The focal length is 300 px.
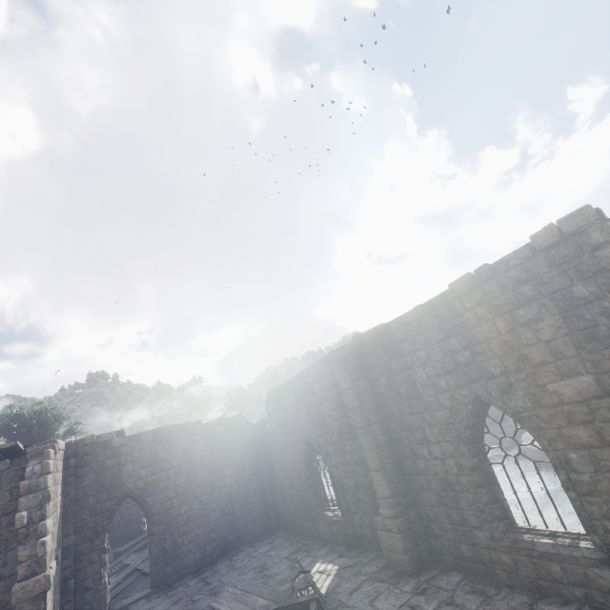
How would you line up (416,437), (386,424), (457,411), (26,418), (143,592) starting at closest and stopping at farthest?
(457,411) → (416,437) → (386,424) → (143,592) → (26,418)

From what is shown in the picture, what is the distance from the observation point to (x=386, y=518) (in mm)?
9344

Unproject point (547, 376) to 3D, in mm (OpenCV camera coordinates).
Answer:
(5076, 1486, 6383)

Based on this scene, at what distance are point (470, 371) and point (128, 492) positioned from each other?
15.4 m

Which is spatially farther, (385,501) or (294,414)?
(294,414)

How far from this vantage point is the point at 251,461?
56.4 ft

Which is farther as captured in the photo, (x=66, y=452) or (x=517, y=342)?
(x=66, y=452)

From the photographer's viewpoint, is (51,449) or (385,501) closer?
(385,501)

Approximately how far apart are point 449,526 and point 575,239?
7.83 meters

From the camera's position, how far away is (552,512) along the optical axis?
19297 mm

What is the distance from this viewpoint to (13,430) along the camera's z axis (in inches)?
1244

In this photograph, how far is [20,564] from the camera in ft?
27.2

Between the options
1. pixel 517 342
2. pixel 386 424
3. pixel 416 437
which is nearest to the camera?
pixel 517 342

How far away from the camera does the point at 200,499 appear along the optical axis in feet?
50.1

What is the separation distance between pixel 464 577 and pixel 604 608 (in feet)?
9.51

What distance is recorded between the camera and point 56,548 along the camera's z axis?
10648 millimetres

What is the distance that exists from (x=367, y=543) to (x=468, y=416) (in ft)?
22.5

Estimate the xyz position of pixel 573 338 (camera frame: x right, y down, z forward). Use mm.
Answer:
(5309, 670, 6035)

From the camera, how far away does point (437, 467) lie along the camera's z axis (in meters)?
8.57

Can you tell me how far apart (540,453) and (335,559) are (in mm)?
19748

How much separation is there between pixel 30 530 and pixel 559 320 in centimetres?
1466

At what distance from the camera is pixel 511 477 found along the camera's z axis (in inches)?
1000

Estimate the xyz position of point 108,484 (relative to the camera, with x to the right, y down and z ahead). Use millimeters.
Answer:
(-8863, 8090, 13734)
